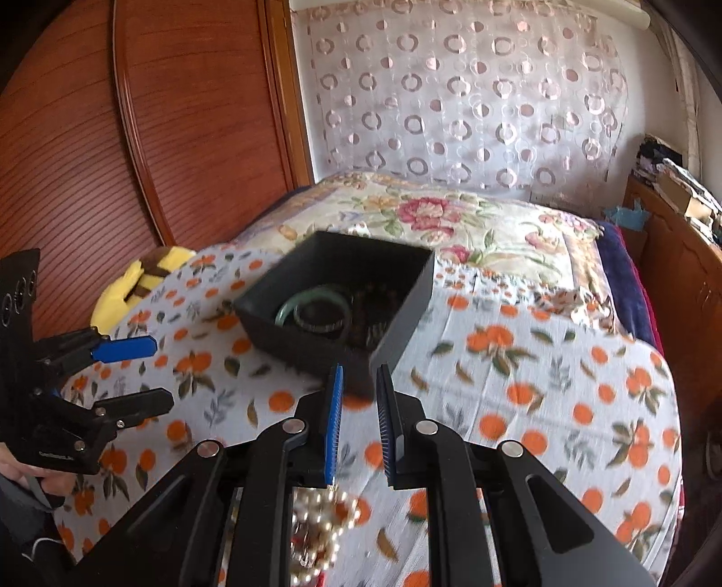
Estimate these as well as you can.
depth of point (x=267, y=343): 22 centimeters
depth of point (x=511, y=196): 166 centimeters
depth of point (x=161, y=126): 59 centimeters
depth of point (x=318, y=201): 109 centimeters
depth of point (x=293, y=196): 115 centimeters
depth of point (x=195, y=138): 73 centimeters
